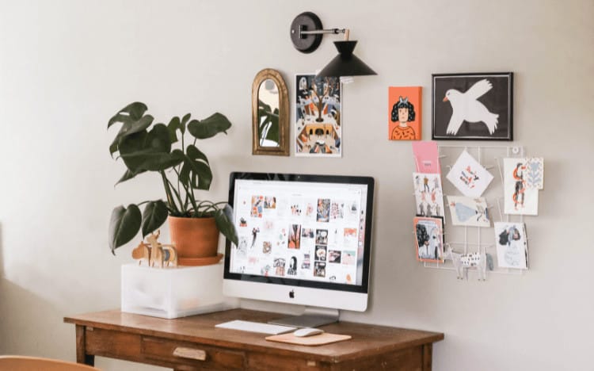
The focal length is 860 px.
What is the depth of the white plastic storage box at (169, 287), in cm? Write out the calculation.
Endpoints: (120, 299), (230, 300)
True size: about 38.0 cm
Size in pixels = sqrt((230 - 120)^2 + (300 - 299)^2) = 110 px
Distance = focal length * true size / size in pixels = 860 * 38.0 / 110 = 297.1 cm
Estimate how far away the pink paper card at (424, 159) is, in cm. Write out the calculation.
Endpoints: (426, 141), (426, 173)
True size: about 10.3 cm
Size in pixels = 173 - 141 = 32 px
Distance = focal length * true size / size in pixels = 860 * 10.3 / 32 = 276.8 cm
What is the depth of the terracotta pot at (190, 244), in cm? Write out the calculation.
Endpoints: (170, 241), (219, 241)
True size: about 17.3 cm
Size in pixels = 219 - 170 = 49 px
Distance = focal length * true size / size in pixels = 860 * 17.3 / 49 = 303.6 cm
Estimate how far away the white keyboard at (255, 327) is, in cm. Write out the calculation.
Endpoints: (220, 323), (291, 331)
True size: about 22.7 cm
Size in pixels = sqrt((291 - 220)^2 + (331 - 323)^2) = 71 px
Distance = focal length * true size / size in pixels = 860 * 22.7 / 71 = 275.0 cm
